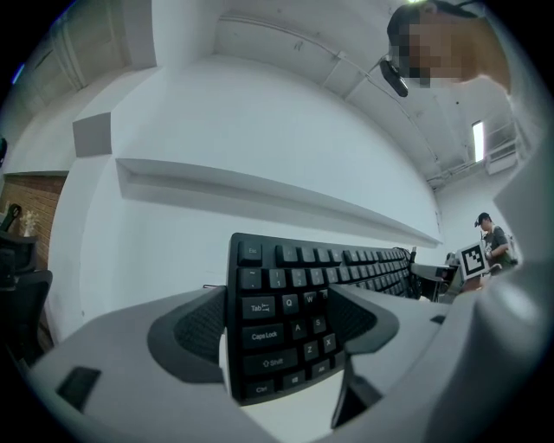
The camera sees the keyboard @ (281,324) at a depth of 9 cm.
From the lens, pixel (351,110) is about 107 cm away.
With pixel (220,323) set to zero depth, pixel (391,283) sits at 5 cm.
The image puts pixel (197,207) at a depth of 56 cm.
The estimated depth of pixel (339,258) from the camera is 13 cm.
In camera coordinates, pixel (262,195) has a depth of 69 cm.
